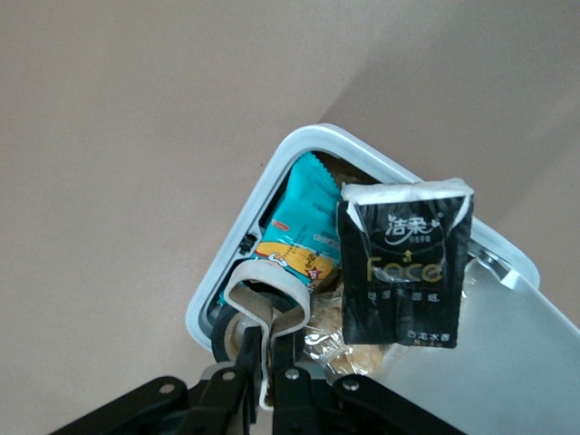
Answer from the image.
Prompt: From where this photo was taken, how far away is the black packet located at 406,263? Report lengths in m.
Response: 0.144 m

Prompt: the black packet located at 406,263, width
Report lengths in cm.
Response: 5.0 cm

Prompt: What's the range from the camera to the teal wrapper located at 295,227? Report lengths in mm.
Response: 173 mm

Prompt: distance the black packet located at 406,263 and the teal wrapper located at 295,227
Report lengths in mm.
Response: 56 mm

